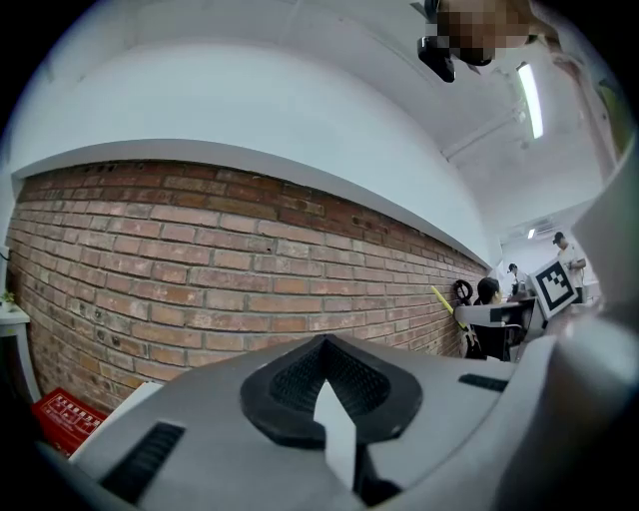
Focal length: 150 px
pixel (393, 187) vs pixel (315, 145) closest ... pixel (315, 145)
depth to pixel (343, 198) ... 56.4cm
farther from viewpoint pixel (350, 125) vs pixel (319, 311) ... pixel (350, 125)
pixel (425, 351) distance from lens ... 68.3cm
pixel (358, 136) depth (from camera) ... 57.3cm
